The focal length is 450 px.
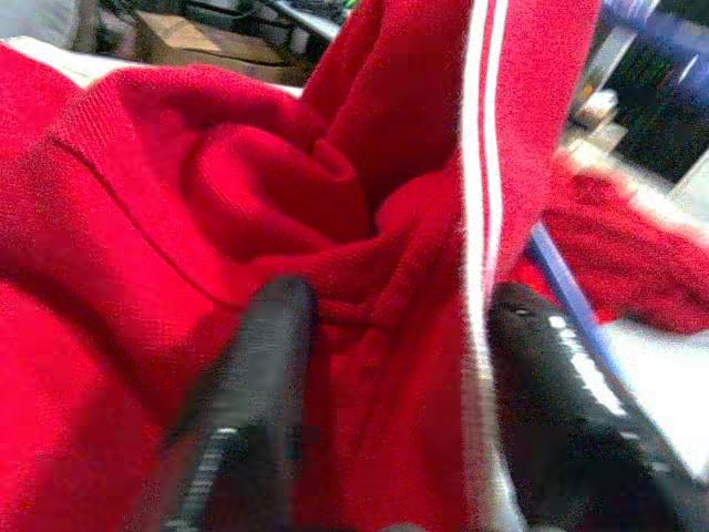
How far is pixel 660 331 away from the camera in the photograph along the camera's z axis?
1.688 feet

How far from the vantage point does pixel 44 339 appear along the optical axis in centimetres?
9.8

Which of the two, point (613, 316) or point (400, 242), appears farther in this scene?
point (613, 316)

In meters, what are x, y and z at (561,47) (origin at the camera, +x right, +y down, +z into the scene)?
(0.045, -0.047, 0.096)

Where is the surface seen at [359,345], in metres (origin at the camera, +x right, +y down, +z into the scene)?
(0.001, 0.018, 0.100)

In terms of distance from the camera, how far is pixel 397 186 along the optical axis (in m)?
0.121

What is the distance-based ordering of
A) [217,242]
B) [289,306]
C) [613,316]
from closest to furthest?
[289,306], [217,242], [613,316]

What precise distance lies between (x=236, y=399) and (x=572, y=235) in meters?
0.477

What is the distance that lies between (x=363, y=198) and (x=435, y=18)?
46 millimetres

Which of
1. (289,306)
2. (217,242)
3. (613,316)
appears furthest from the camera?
(613,316)

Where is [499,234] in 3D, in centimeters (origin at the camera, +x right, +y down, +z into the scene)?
(2.7, -0.6, 8.3)

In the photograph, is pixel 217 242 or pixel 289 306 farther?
pixel 217 242

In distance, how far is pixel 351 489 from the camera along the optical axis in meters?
0.093

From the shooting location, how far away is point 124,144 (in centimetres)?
10.2

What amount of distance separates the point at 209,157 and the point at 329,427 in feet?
0.237

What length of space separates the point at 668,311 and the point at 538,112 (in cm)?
50.2

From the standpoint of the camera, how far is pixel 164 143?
11.1 centimetres

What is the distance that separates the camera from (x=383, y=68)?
112 mm

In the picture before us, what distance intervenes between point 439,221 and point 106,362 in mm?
78

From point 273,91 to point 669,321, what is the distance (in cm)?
53.5

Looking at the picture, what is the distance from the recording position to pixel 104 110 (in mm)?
100

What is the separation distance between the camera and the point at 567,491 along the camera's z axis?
6.1 cm

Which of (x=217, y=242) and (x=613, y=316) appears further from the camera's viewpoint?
(x=613, y=316)
